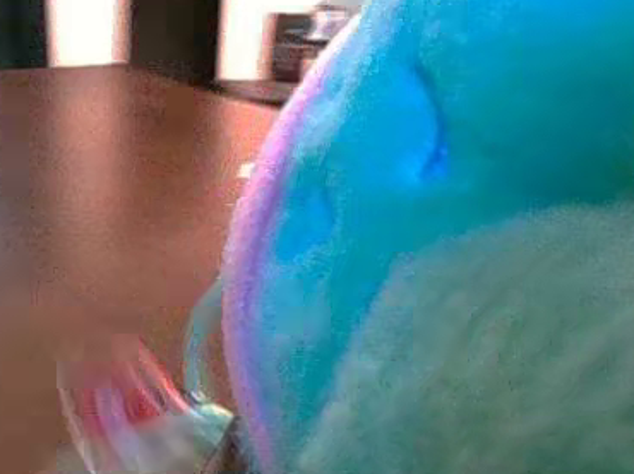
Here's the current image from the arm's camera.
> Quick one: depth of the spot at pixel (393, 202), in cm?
6.1 cm
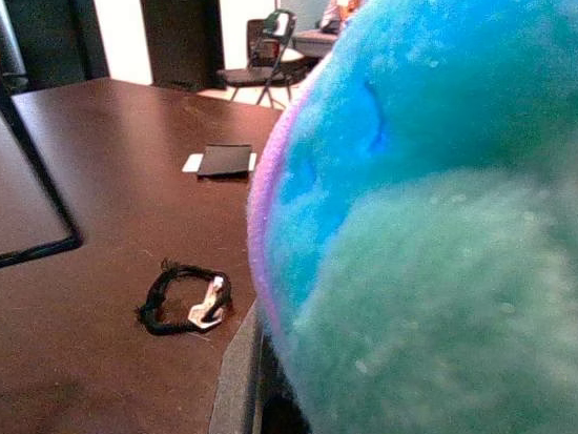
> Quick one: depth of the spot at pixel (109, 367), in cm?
26.1 cm
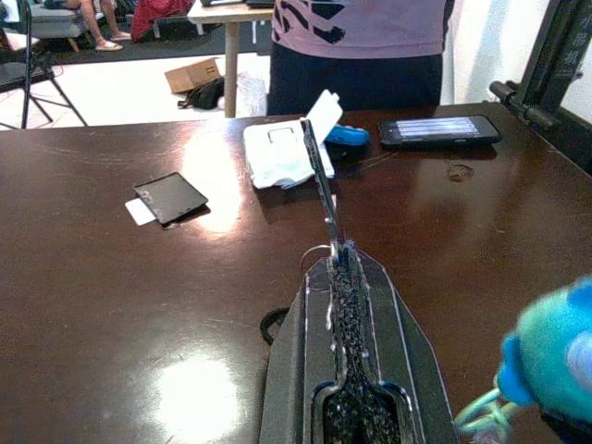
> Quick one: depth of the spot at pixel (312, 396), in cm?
6.4 cm
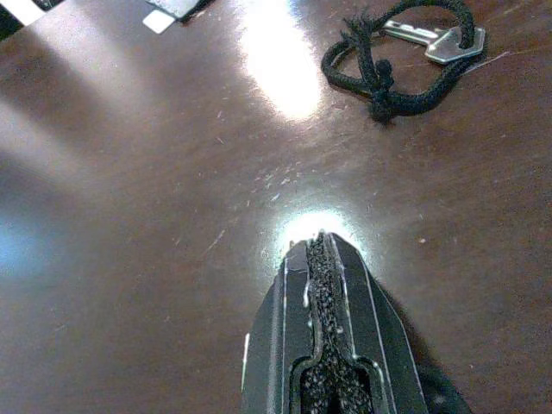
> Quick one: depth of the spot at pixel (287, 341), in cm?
6.9 cm
